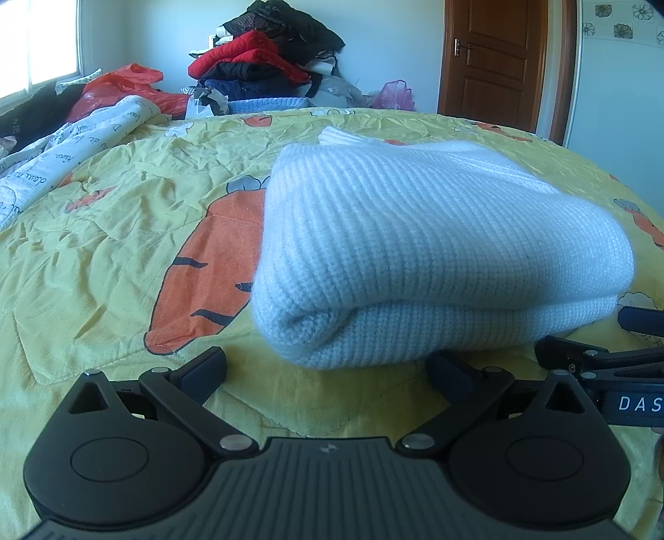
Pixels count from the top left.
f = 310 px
Estimate the camera's range to point x=569, y=148. Measure in millimetres. No need to be exact. Answer: Around 1043 mm.
What's the depth of point x=357, y=17 in this frame in millimetres? No need to be exact. Answer: Around 1660 mm.
Range to point x=349, y=69 in millimetres? No need to be exact. Answer: Around 1919 mm.
